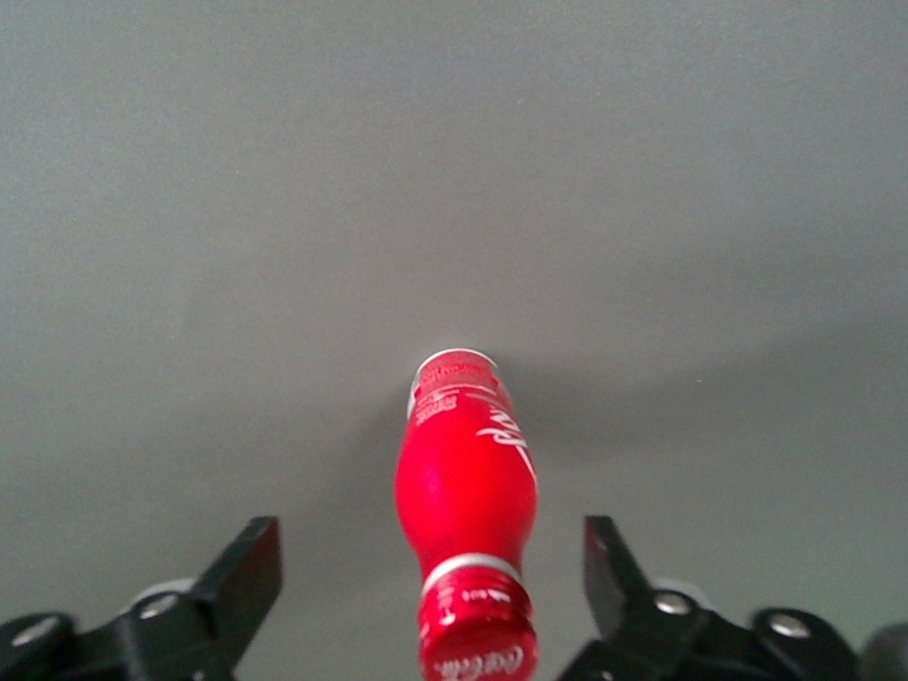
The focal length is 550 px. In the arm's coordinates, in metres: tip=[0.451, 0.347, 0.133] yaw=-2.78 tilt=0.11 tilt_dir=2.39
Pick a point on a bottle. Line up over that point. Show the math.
Bottle: at (467, 490)
Going straight down, the gripper lands at: (426, 502)
Gap right in the picture ≈ 0.013 m
Gap up in the picture ≈ 0.004 m
Picture right, in the arm's axes = (cos(yaw), sin(yaw)) = (cos(-2.78), sin(-2.78)) = (-0.935, -0.354)
Picture up, in the arm's axes = (-sin(yaw), cos(yaw)) = (0.354, -0.935)
Move = gap right × picture right + gap up × picture up = 0.013 × (-0.935, -0.354) + 0.004 × (0.354, -0.935) = (-0.011, -0.008) m
Target = tip + move = (0.451, 0.347) + (-0.011, -0.008) = (0.440, 0.339) m
Length of the move = √((-0.011)² + (-0.008)²) = 0.014 m
Lined up already (within 0.02 m)? 0.014 < 0.02, so yes
